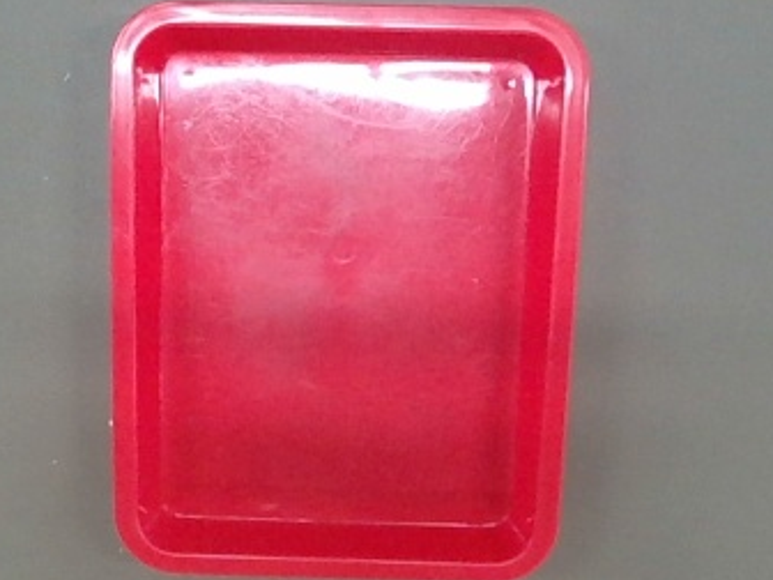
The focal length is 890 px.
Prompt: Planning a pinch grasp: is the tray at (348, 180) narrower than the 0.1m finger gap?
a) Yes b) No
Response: b)

